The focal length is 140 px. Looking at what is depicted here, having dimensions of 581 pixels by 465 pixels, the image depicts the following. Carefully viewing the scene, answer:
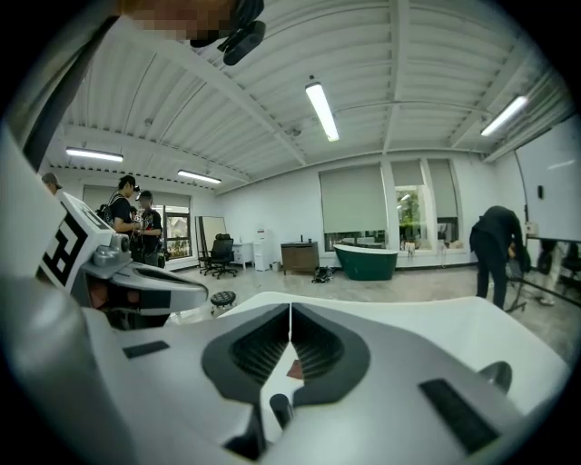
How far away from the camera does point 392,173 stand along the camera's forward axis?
2551 millimetres

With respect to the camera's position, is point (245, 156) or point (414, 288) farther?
point (245, 156)

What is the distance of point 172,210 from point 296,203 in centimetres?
398.4

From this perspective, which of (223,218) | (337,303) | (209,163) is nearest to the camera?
(337,303)

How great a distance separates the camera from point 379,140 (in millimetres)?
2301

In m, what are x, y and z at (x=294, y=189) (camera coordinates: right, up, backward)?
(0.087, 1.229, -3.590)

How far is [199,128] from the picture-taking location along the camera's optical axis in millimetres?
1704

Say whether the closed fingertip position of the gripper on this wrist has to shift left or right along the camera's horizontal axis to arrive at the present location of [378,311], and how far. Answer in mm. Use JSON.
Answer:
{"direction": "right", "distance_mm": 483}

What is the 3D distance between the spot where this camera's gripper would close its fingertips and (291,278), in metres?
2.89

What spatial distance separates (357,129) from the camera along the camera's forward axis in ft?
6.78

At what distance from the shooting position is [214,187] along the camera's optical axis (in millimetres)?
4556

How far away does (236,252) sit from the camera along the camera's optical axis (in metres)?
3.97

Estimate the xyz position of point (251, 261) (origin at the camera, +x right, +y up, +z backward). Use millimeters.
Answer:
(-1255, -821, -4120)

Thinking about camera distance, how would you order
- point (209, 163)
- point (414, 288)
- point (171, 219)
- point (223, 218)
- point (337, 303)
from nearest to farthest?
point (337, 303), point (414, 288), point (209, 163), point (171, 219), point (223, 218)

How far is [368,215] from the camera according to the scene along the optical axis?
9.654ft

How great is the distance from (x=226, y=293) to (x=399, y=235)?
11.586ft

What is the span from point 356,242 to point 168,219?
18.225ft

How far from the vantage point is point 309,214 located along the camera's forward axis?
3.47 meters

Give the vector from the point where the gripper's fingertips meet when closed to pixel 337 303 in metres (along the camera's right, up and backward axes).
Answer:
(0.285, -0.365, -0.648)

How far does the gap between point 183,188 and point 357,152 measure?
5.13 meters

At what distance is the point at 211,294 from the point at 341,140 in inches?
154.43

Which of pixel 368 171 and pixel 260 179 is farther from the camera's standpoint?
pixel 260 179

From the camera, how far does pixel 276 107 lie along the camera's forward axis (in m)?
1.59

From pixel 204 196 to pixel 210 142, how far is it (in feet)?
9.01

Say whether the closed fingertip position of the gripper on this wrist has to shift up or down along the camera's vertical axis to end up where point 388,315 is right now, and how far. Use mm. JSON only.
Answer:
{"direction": "down", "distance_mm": 383}

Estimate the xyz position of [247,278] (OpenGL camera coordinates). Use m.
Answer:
(-1.015, -1.008, -3.000)

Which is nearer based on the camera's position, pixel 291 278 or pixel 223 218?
pixel 291 278
